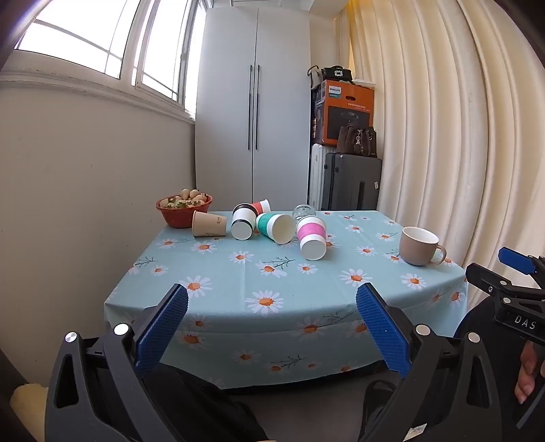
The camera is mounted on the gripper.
(1) If the arm adds an item to the right end of the row formed by the brown cup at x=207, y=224 and the beige mug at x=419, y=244, which one does it go next to, the brown cup or the beige mug?
Solution: the beige mug
(2) If this image were shown on a transparent display and viewed from its back, is the brown cup to the right or left of the beige mug?
Solution: right
